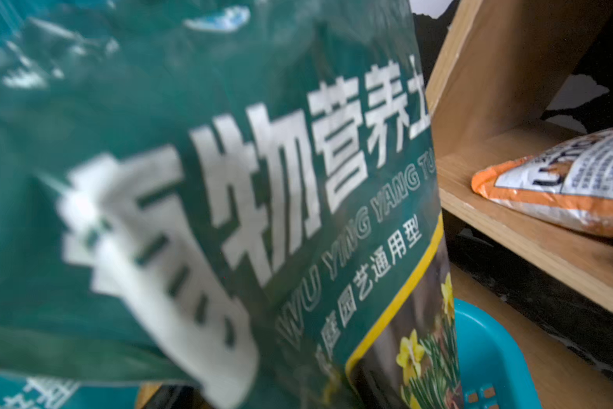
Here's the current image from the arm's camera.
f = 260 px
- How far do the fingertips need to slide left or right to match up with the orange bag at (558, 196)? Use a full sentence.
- Seen from the wrist camera, the orange bag at (558, 196) is offset from the fingertips by 0.16 meters right.
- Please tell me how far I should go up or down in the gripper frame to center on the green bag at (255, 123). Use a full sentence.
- In the gripper's frame, the green bag at (255, 123) sits relative to its pointing line, up or down, at 0.08 meters up.
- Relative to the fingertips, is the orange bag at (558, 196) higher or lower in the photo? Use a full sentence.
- In the photo, the orange bag at (558, 196) appears higher than the fingertips.
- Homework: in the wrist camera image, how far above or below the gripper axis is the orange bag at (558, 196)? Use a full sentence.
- The up/down offset of the orange bag at (558, 196) from the tool axis, in the tool frame, is 0.04 meters up.
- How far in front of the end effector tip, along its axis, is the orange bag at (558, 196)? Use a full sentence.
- To be level with the orange bag at (558, 196), the gripper must still advance 0.08 meters.
